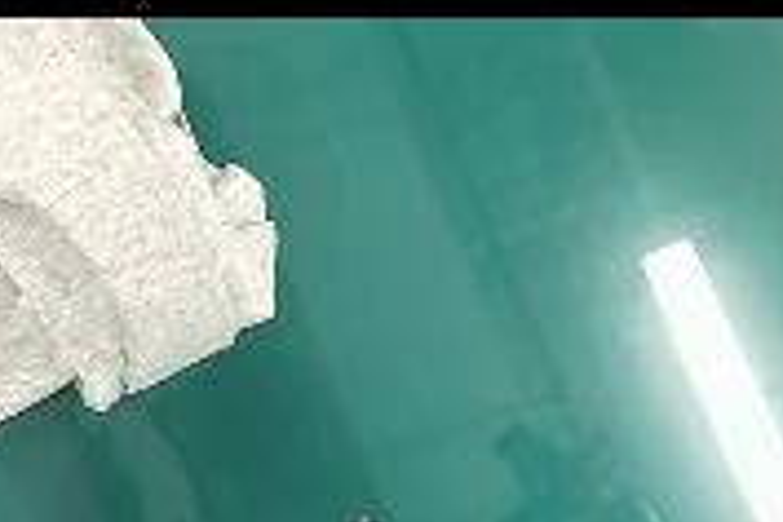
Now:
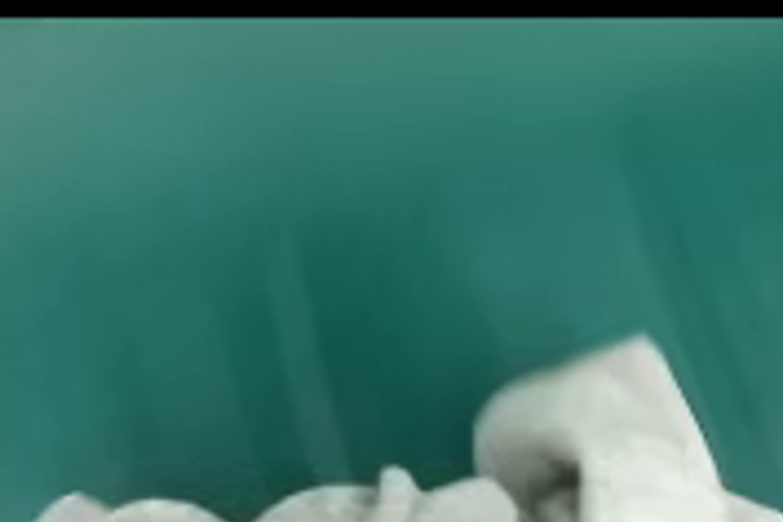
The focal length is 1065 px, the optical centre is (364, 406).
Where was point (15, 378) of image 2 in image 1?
out of view
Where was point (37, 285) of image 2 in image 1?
out of view
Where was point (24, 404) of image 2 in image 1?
out of view
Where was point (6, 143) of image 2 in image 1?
out of view
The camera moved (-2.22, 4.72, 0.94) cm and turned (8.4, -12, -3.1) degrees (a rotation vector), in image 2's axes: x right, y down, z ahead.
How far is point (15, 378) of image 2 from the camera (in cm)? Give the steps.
Match in image 1: out of view, so can't triangulate
Depth by eye ≈ 49.6 cm
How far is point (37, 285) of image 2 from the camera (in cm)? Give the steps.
Match in image 1: out of view, so can't triangulate
Depth by eye ≈ 51.1 cm
